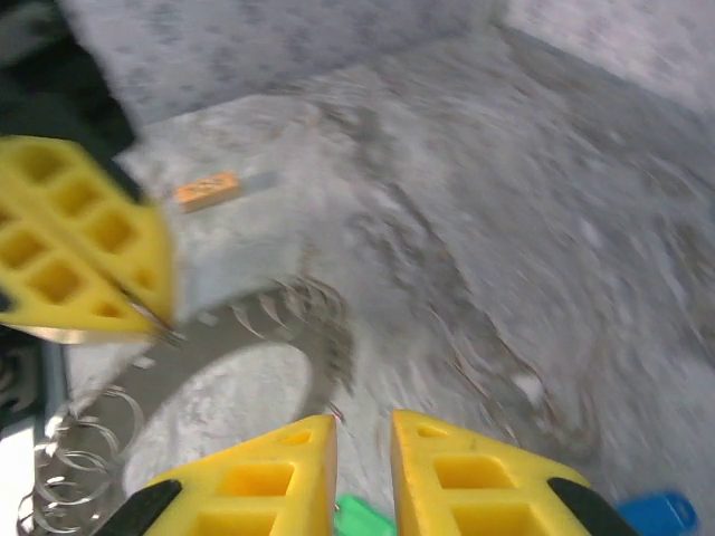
Operator: is the camera less than 78 centimetres away from the orange scrap located at (208, 189)
Robot: yes
Operator: Need to know if the blue key located at (659, 516) is further from the camera than pixel (366, 355).
Robot: no
Operator: How far back from the lens is pixel (618, 200)? Use cm.
Robot: 43.1
